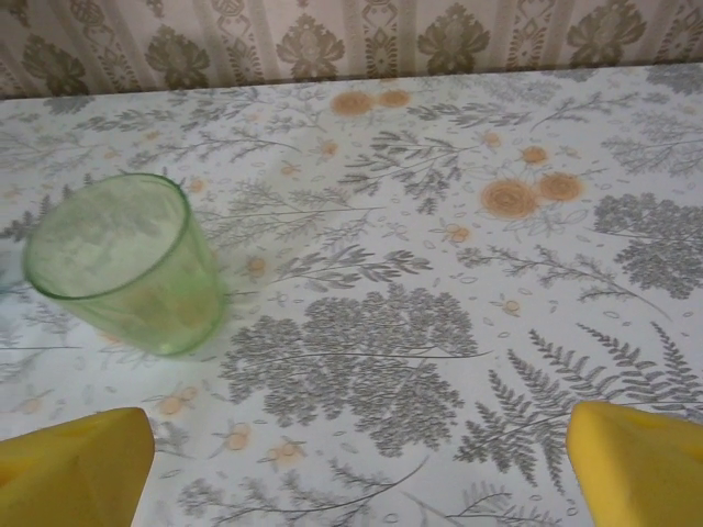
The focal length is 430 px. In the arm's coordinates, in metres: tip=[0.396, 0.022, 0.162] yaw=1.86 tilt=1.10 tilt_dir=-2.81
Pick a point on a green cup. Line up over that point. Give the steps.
Green cup: at (121, 253)
Spot straight below the gripper: (386, 519)
Gap right in the image: about -0.145 m
Gap up in the image: about 0.132 m
Image right, in the arm's axes = (cos(yaw), sin(yaw)) = (cos(1.86), sin(1.86)) = (-0.285, 0.958)
Image up, in the arm's axes = (-sin(yaw), cos(yaw)) = (-0.958, -0.285)
Move = gap right * image right + gap up * image up = -0.145 * (-0.285, 0.958) + 0.132 * (-0.958, -0.285) = (-0.085, -0.177) m
Target = tip + move = (0.396, 0.022) + (-0.085, -0.177) = (0.311, -0.155) m
Length of the move = sqrt((-0.085)^2 + (-0.177)^2) = 0.196 m
Lined up before the move (within 0.02 m)? 0.196 >= 0.02, so no
